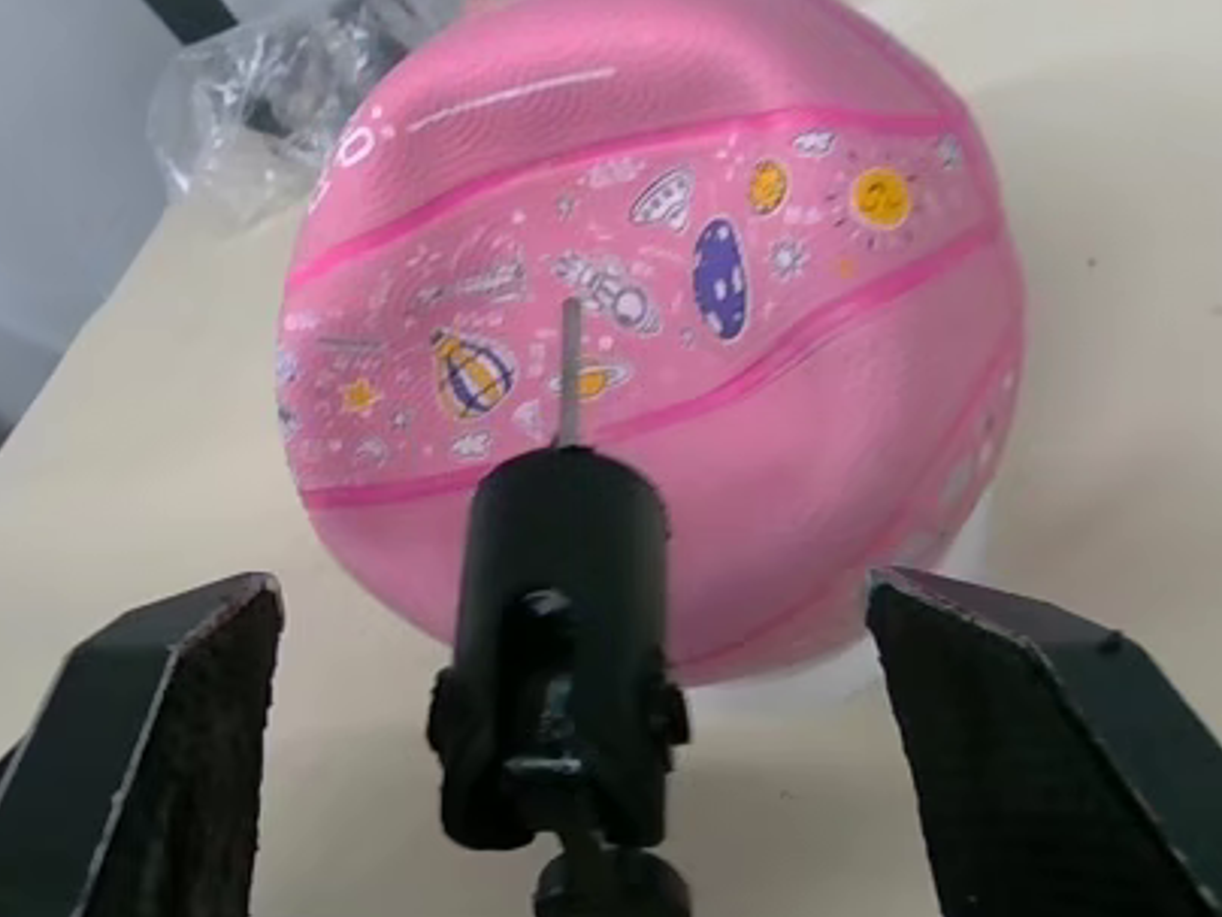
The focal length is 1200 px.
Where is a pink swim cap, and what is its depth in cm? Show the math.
Position in the image: (691, 149)
Edge pixels: (299, 252), (1017, 375)
Size in the image = √((1017 − 299)² + (375 − 252)²) = 728 px
Physical size ≈ 15.5 cm
Distance = focal length × physical size ÷ size in the image = 1200 × 15.5 ÷ 728 = 25.5 cm
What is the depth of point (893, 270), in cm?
21.0
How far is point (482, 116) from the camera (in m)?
0.25
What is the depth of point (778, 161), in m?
0.22
